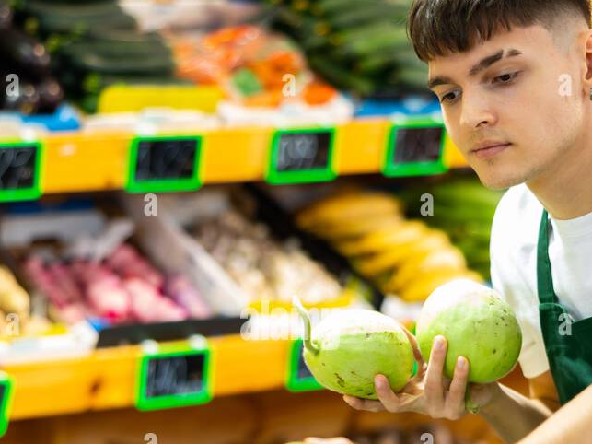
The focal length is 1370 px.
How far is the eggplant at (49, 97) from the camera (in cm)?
393.0
